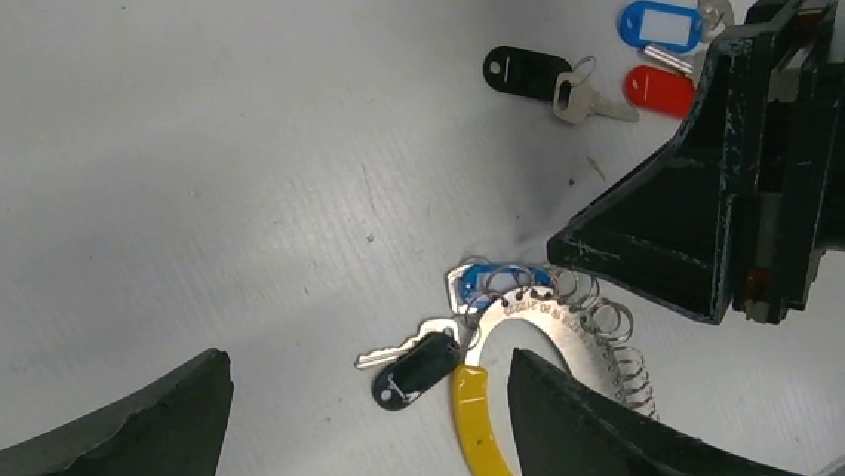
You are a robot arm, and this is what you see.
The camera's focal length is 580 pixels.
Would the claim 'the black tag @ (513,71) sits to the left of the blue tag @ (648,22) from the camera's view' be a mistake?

no

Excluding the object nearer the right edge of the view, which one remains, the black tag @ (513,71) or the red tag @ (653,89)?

the black tag

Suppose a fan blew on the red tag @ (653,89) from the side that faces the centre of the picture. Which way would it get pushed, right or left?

right

